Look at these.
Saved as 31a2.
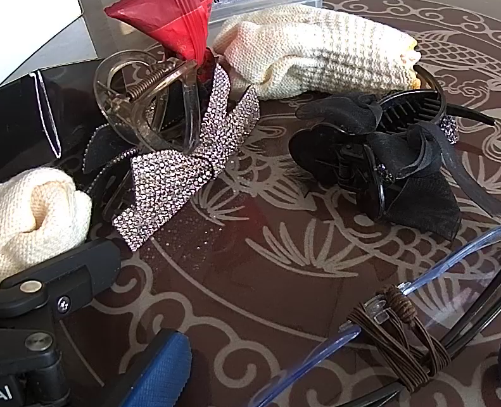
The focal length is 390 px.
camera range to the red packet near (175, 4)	12.7 centimeters.
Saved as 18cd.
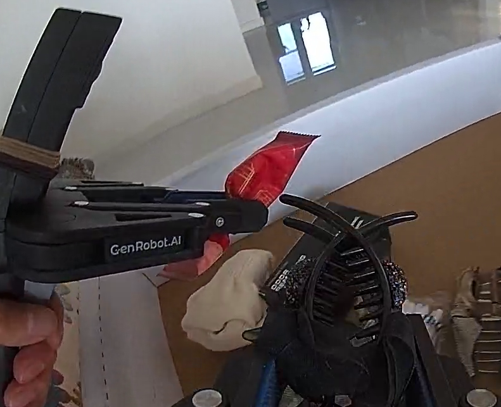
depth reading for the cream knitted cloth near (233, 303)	27.6 centimeters.
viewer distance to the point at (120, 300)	30.9 centimeters.
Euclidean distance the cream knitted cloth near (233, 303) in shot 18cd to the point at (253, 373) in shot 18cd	18.8 centimeters.
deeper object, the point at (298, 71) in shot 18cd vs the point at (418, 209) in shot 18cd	The point at (298, 71) in shot 18cd.
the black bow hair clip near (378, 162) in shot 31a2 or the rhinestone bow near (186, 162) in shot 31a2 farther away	The rhinestone bow.
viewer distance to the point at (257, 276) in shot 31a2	13.6 centimeters.
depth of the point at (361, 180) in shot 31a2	13.5 centimeters.
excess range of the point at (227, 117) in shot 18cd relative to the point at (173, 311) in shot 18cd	155.0 centimeters.
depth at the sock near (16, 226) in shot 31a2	11.5 centimeters.
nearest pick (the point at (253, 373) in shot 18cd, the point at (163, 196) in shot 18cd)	The point at (253, 373) in shot 18cd.
